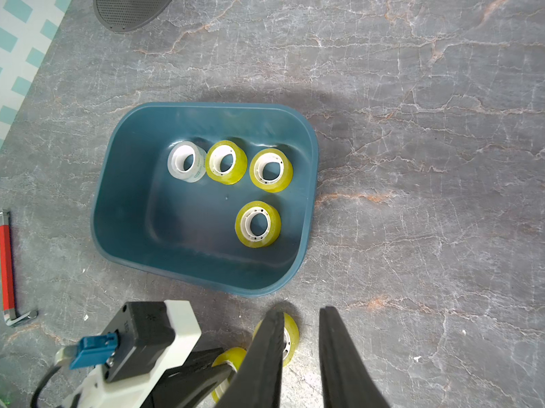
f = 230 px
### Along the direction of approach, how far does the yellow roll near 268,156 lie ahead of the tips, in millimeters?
196 mm

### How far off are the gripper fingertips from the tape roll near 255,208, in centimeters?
17.7 cm

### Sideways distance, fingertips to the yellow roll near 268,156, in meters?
Left by 0.040 m

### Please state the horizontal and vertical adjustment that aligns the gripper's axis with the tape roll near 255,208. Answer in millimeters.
Left by 54 mm, then down by 37 mm

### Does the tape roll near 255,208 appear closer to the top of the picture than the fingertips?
Yes

